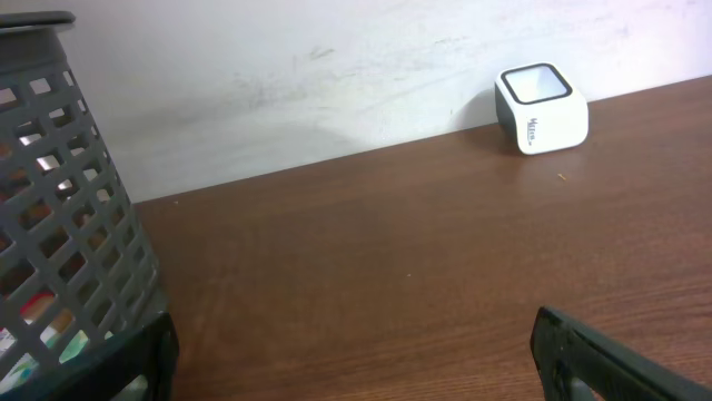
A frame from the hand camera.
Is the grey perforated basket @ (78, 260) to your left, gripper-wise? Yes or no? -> Yes.
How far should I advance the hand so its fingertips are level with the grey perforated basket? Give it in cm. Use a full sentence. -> The grey perforated basket lies ahead of the gripper tips, along the gripper axis, by 15.9 centimetres.
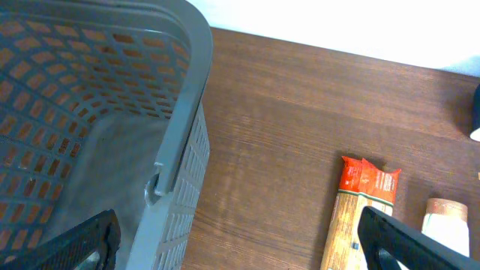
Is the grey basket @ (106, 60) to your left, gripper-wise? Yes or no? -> Yes.
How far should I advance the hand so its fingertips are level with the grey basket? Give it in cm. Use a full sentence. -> The grey basket lies ahead of the gripper tips, along the gripper axis, by 25.2 centimetres.
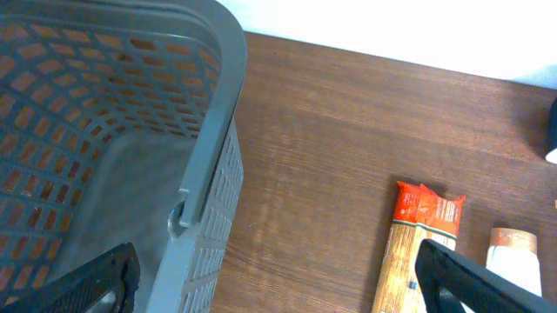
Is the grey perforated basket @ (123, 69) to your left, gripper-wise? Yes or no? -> Yes.
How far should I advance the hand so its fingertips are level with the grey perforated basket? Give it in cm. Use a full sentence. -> The grey perforated basket lies ahead of the gripper tips, along the gripper axis, by 25.1 centimetres.
